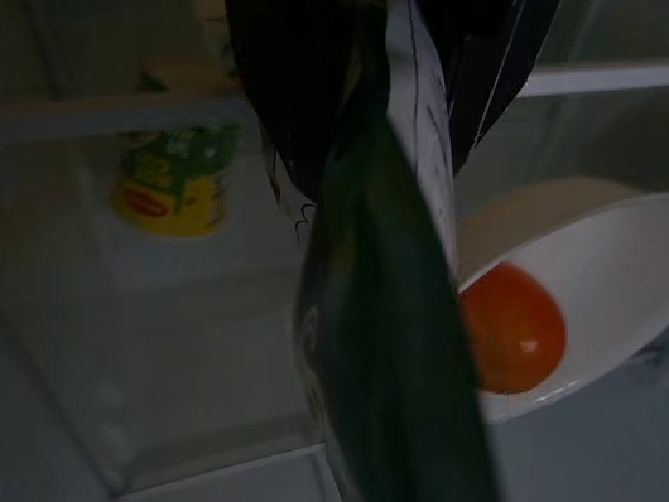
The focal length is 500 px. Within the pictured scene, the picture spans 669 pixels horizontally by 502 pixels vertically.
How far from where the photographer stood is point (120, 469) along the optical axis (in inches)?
13.28

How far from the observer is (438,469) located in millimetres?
52

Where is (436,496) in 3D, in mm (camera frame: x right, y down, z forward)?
(11, 26, 52)

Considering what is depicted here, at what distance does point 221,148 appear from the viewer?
0.335 meters

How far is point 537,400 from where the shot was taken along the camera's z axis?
9.89 inches

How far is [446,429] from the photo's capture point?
2.11 inches

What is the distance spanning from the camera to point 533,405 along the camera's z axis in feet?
0.824

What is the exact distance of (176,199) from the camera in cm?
34.7

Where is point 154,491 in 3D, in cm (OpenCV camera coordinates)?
(-12.4, 16.6, 33.8)

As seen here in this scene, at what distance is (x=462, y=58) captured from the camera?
0.067 meters

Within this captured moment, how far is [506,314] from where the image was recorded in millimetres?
215

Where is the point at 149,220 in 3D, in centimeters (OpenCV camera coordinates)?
(-13.3, -2.2, 35.6)
